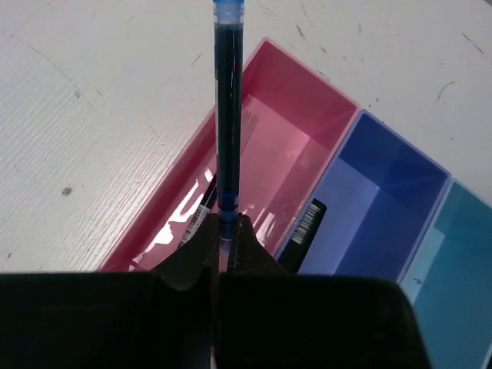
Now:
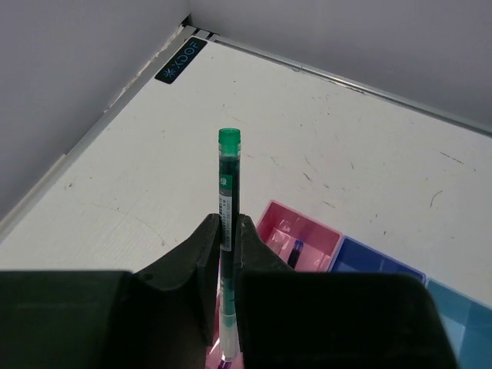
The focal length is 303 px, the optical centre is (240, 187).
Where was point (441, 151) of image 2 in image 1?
[464, 31]
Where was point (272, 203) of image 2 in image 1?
[265, 43]
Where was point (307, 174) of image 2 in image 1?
[300, 27]
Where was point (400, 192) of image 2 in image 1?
[409, 75]
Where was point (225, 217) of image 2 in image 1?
moved
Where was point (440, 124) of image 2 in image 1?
out of view
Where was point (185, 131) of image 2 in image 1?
out of view
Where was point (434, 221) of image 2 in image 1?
[438, 117]
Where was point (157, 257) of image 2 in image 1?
[69, 113]
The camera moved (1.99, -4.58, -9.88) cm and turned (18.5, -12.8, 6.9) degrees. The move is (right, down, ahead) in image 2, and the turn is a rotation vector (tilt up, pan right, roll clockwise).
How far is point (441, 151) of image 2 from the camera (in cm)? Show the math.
Same point in image 1: (464, 31)
Lens distortion: small
Without the rotation = (464, 31) rotated by (-18.5, 12.8, -6.9) degrees = (532, 92)
Shift in x = 532 - 441 = 91 px
Pixels from centre = 532 - 240 = 292 px
Depth = (focal length * move right - pixels from centre * move ahead) / shift = (303 * 1.99 - 292 * (-9.88)) / 91 = (602.97 - (-2884.96)) / 91 = 3487.93 / 91 = 38.3 cm
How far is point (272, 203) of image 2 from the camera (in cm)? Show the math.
Same point in image 1: (265, 43)
Lens distortion: small
Without the rotation = (265, 43) rotated by (-18.5, 12.8, -6.9) degrees = (319, 142)
Shift in y = 142 - 203 = -61 px
Pixels from centre = 142 - 187 = -45 px
Depth = (focal length * move down - pixels from centre * move ahead) / shift = (303 * (-4.58) - (-45) * (-9.88)) / (-61) = (-1387.74 - 444.6) / (-61) = -1832.34 / (-61) = 30.0 cm
